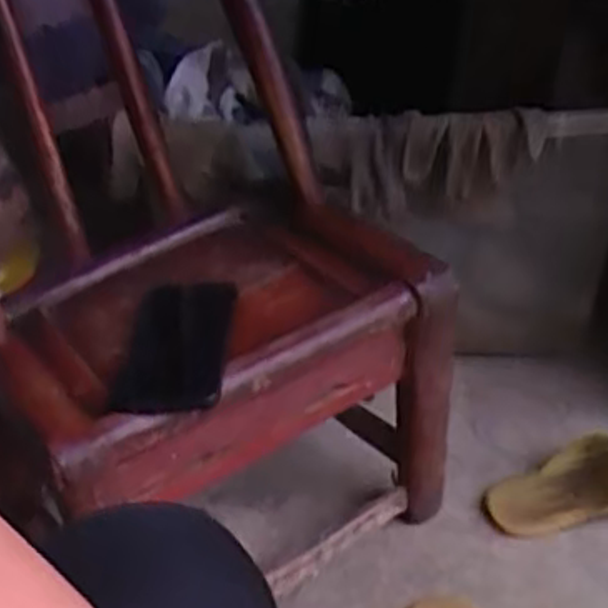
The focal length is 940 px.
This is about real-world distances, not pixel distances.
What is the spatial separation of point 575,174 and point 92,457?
571mm

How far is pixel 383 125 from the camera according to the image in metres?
0.90

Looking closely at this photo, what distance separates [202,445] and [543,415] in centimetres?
46.4

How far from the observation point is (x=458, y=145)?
0.92 m

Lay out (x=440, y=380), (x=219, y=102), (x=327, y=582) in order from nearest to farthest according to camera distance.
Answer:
1. (x=440, y=380)
2. (x=327, y=582)
3. (x=219, y=102)

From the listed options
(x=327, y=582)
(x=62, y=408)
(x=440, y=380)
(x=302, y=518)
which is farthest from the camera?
(x=302, y=518)

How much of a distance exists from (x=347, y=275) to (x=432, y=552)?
0.30m

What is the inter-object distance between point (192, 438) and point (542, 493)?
15.91 inches

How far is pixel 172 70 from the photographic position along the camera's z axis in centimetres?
110.0

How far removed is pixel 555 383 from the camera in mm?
1070

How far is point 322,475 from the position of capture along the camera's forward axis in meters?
1.00

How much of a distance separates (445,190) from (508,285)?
0.553ft

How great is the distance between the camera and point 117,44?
0.78 metres

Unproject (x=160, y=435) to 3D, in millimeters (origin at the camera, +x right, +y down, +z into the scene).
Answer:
(-105, 96, 674)

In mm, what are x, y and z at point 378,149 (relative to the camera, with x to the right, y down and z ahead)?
(67, -143, 907)

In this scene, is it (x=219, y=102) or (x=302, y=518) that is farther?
(x=219, y=102)

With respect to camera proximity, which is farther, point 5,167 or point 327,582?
point 5,167

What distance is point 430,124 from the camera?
908 mm

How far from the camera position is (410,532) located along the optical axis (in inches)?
36.72

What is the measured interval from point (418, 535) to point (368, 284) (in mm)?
286

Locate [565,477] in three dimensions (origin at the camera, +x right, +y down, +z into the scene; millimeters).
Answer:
(255, 173, 964)

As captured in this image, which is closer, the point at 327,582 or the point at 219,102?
the point at 327,582

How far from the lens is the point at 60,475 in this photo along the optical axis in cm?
62.4
